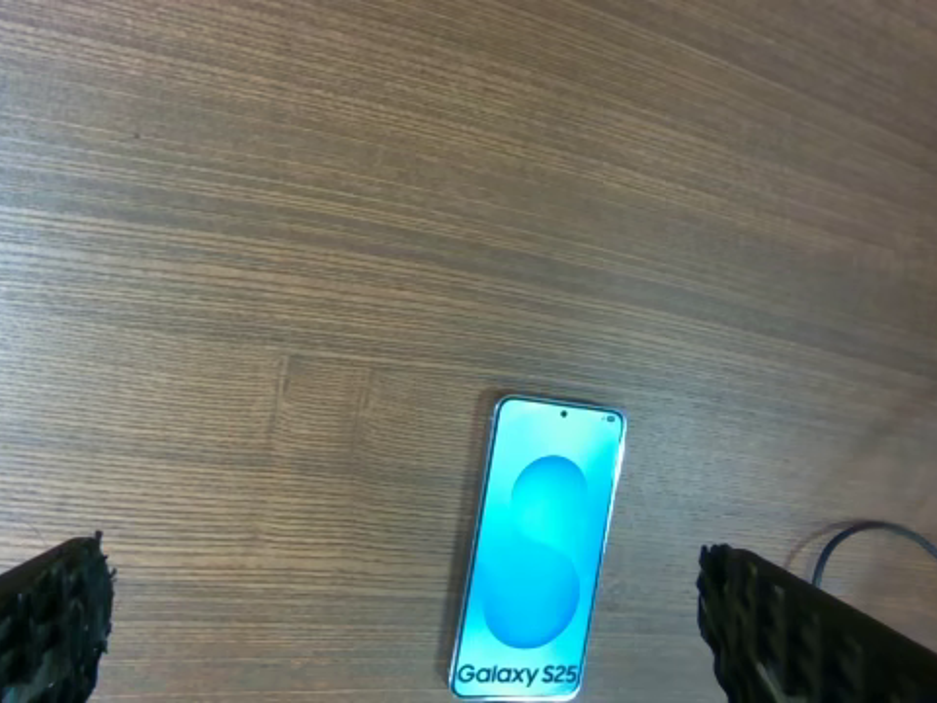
<question>Which way, and how far, should the hand shift sideways to be centered on the phone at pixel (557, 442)? Use a full sentence.</question>
<answer>To line the gripper up with the phone, it needs to move 6.7 cm right.</answer>
<question>Can you tell how far the phone is from the camera? Use a full sentence.</question>
<answer>The depth of the phone is 30.3 cm.</answer>
